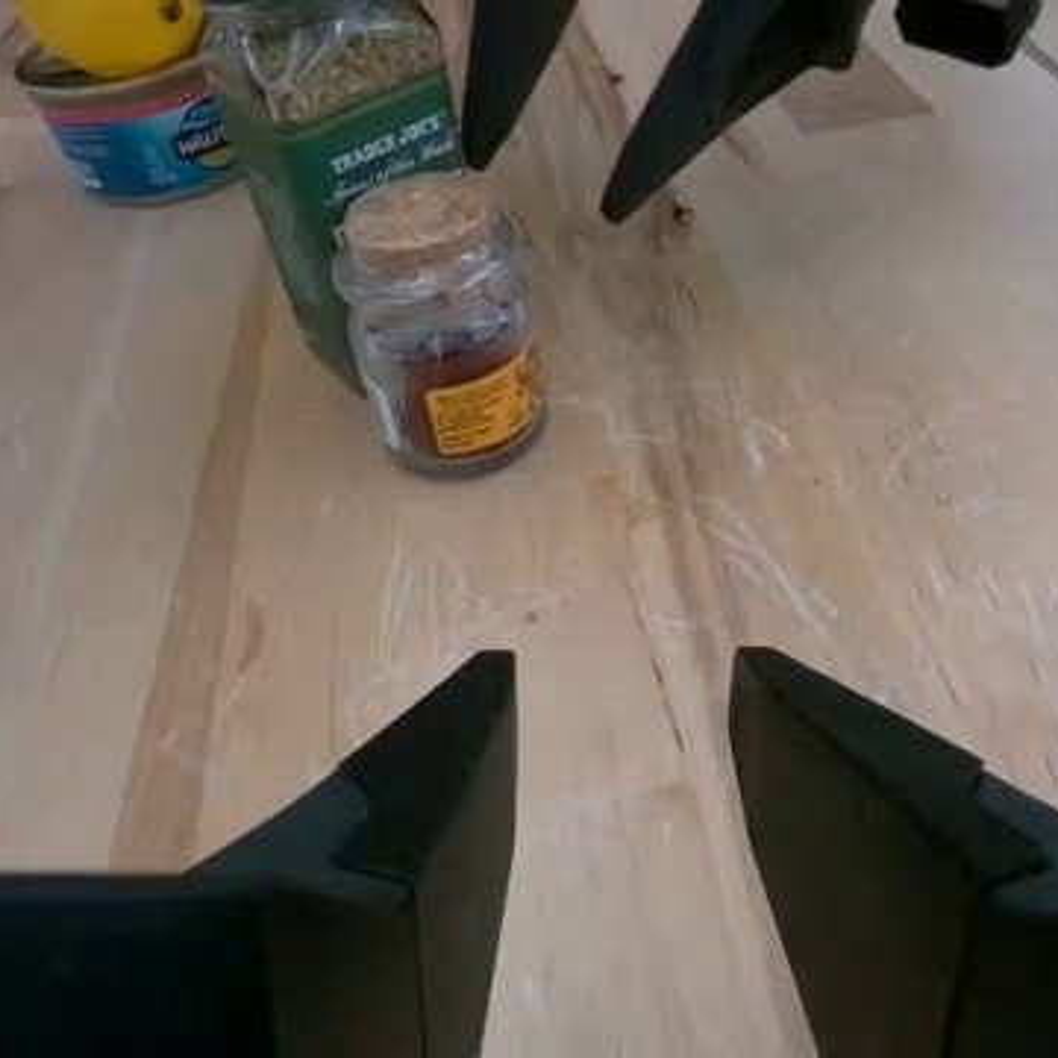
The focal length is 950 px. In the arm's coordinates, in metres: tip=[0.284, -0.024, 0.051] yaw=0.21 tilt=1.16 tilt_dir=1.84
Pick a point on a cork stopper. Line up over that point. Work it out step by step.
Cork stopper: pixel (421, 218)
Spot straight below the gripper: (635, 924)
Gap right in the image ≈ -0.029 m
Gap up in the image ≈ 0.119 m
Image right, in the arm's axes = (cos(yaw), sin(yaw)) = (cos(0.21), sin(0.21)) = (0.978, 0.208)
Image up, in the arm's axes = (-sin(yaw), cos(yaw)) = (-0.208, 0.978)
Move = gap right · image right + gap up · image up = -0.029 · (0.978, 0.208) + 0.119 · (-0.208, 0.978) = (-0.053, 0.110) m
Goal = tip + move = (0.284, -0.024) + (-0.053, 0.110) = (0.231, 0.086) m
Distance to move = √((-0.053)² + 0.110²) = 0.122 m
Lined up already (within 0.02 m)? 0.122 ≥ 0.02, so no
